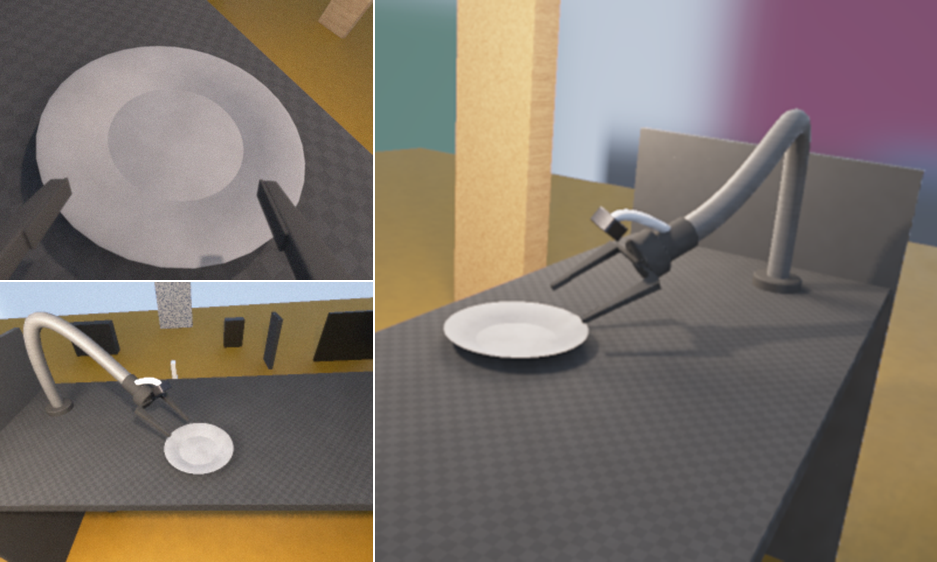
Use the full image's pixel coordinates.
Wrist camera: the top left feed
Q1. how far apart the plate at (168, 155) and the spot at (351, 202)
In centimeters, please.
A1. Roughly 14.5 centimeters

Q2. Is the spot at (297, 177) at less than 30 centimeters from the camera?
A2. Yes

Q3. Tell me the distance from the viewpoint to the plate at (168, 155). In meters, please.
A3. Roughly 0.168 meters

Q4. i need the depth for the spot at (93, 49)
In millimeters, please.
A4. Roughly 229 millimeters

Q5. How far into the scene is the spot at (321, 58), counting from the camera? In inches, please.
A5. Roughly 66.4 inches

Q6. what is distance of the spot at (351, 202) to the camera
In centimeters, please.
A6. Roughly 17.6 centimeters

